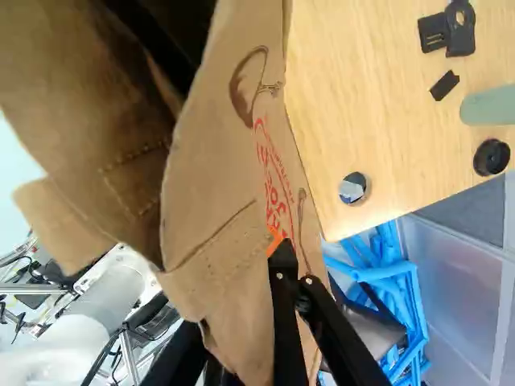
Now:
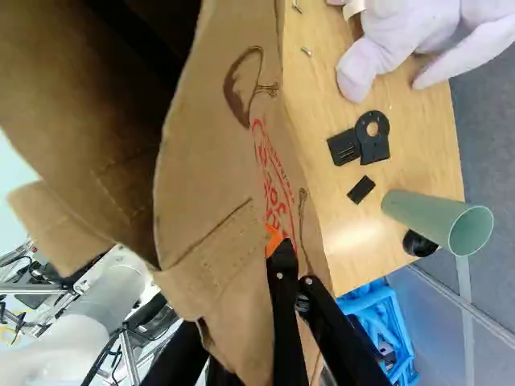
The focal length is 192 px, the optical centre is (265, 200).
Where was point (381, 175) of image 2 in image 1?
[463, 73]
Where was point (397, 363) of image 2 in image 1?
[408, 348]
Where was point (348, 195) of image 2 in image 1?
[431, 90]
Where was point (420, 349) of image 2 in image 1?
[437, 329]
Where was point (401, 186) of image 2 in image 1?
[480, 91]
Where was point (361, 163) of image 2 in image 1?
[446, 55]
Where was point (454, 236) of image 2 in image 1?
out of view
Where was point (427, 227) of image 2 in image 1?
out of view
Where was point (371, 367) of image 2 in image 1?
on the gripper
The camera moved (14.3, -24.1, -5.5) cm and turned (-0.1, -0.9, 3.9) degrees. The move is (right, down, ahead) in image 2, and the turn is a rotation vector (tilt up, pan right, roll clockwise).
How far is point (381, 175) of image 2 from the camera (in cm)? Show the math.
Match in image 1: (463, 73)
Lens distortion: too large to triangulate
Estimated depth ≈ 43.8 cm
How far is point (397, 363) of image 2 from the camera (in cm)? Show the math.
Match in image 1: (408, 348)
Lens distortion: too large to triangulate
Estimated depth ≈ 141.2 cm
